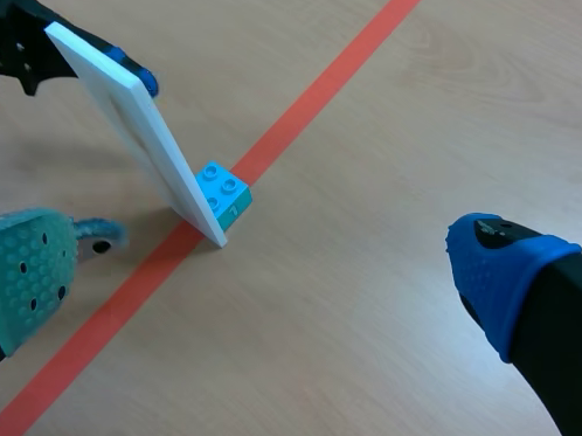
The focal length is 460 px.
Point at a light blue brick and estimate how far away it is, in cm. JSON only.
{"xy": [229, 196], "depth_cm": 28.6}
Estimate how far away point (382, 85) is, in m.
0.334
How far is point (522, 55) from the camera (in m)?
0.333
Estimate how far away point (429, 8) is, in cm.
36.1
